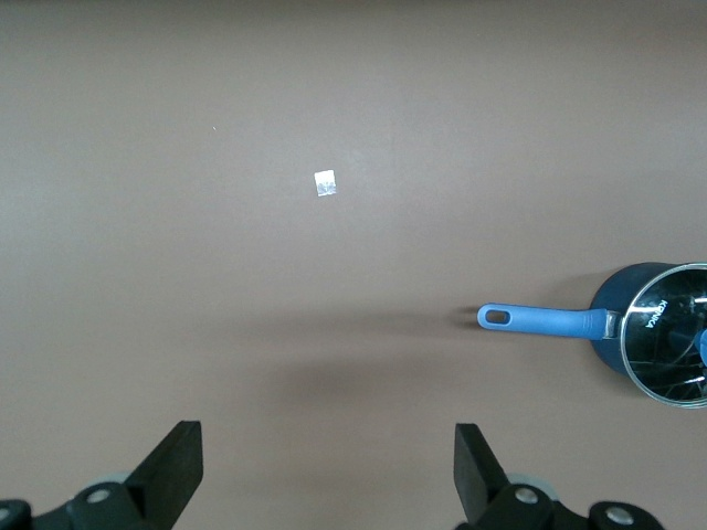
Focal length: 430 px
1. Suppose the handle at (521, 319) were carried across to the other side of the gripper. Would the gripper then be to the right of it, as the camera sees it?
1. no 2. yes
2.
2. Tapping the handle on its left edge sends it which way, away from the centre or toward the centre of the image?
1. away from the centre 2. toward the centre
1.
